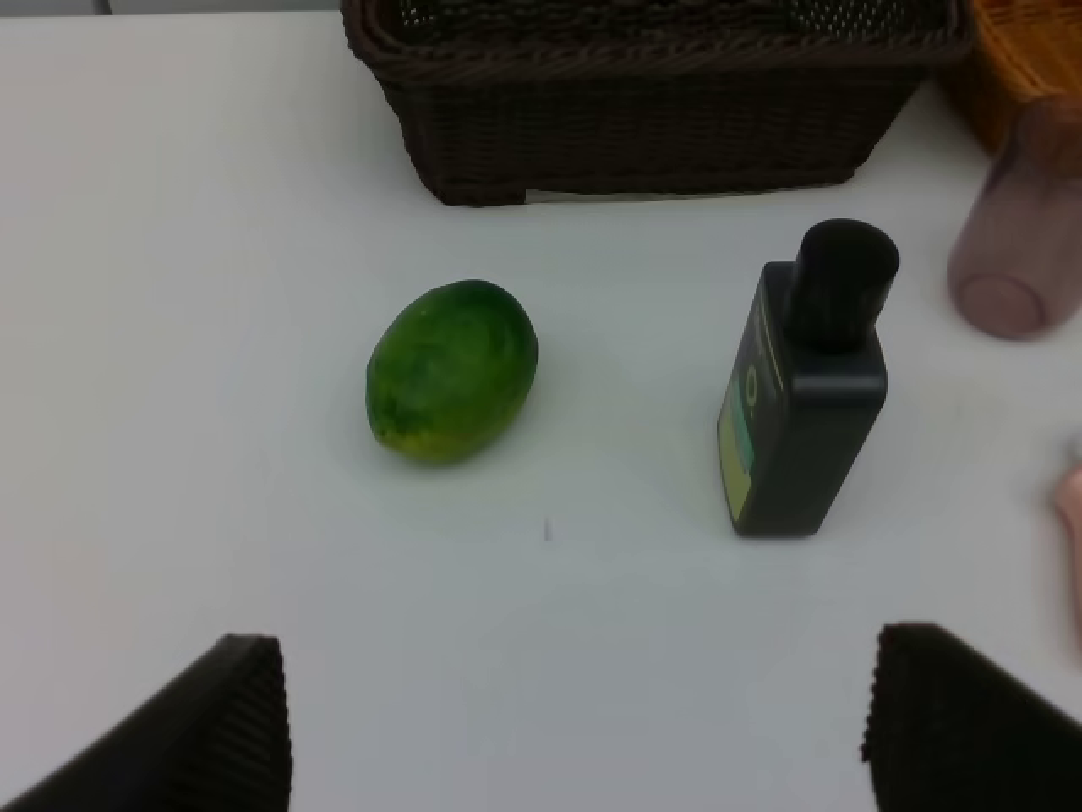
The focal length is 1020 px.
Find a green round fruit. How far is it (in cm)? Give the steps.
Position in the image: (453, 369)
Edges: (398, 453), (506, 291)
Size in the image = sqrt((506 - 398)**2 + (453 - 291)**2) = 195 px
Actual size ~ 8.2 cm
Distance = focal length * actual size / size in the image = 1020 * 8.2 / 195 = 42.9 cm
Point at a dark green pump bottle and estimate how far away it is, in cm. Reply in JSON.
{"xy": [810, 386], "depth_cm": 34.3}
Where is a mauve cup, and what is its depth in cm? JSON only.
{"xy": [1013, 235], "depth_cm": 45.9}
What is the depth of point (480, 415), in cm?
40.2
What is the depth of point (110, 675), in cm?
37.9
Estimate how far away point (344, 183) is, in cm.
53.7
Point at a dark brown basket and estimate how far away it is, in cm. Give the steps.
Position in the image: (643, 120)
Edges: (387, 103), (907, 103)
Size in the image = 907 - 387 = 520 px
Actual size ~ 24.6 cm
Distance = focal length * actual size / size in the image = 1020 * 24.6 / 520 = 48.3 cm
